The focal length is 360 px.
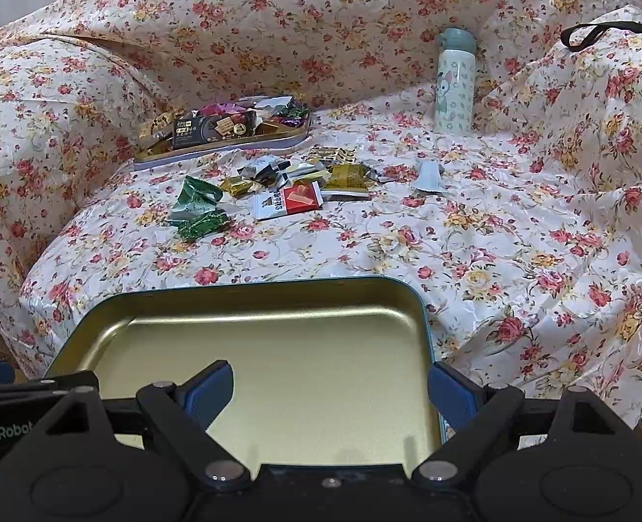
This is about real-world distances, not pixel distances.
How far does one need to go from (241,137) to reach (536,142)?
453 mm

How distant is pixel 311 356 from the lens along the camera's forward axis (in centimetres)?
26.4

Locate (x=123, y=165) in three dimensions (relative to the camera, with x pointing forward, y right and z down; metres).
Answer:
(0.621, -0.385, -0.189)

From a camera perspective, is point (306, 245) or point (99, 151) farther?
point (99, 151)

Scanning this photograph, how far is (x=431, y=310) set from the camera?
0.913 ft

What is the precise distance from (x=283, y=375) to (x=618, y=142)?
38.9cm

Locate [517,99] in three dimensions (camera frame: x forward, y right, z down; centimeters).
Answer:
(48.0, 30.9, -26.1)

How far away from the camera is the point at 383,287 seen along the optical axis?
276 mm

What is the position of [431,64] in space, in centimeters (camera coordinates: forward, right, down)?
(58.1, 19.9, -36.5)

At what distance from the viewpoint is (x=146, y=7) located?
50.0cm

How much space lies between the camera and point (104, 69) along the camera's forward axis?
0.53m

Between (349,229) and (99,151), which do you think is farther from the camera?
(99,151)

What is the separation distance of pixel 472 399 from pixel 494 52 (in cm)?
62.3

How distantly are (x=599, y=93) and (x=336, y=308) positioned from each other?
40.0cm

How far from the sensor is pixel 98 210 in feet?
1.51

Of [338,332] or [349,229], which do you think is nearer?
[338,332]

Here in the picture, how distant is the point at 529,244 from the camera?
0.33m

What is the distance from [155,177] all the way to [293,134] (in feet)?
0.76

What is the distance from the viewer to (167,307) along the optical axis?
318 mm

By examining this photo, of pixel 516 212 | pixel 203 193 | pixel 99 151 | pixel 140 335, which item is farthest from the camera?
pixel 99 151

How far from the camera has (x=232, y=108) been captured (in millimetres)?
617

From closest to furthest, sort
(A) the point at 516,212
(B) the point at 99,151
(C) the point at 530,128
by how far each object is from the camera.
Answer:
(A) the point at 516,212 < (C) the point at 530,128 < (B) the point at 99,151

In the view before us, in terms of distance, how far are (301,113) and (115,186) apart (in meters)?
0.34
